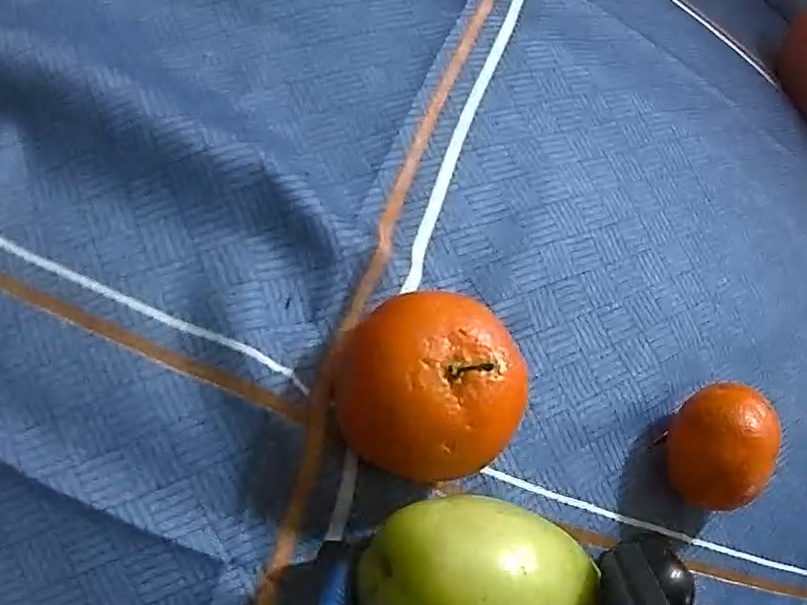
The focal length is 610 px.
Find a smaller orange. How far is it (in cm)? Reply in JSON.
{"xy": [723, 447], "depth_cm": 15.2}
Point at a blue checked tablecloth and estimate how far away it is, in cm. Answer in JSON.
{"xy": [67, 94], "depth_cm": 11.0}
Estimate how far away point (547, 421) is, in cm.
15.7
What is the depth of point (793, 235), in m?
0.219
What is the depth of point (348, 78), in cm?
14.8
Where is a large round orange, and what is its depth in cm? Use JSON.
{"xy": [431, 384], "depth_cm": 11.3}
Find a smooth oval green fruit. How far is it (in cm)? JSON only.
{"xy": [479, 588], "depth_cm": 10.3}
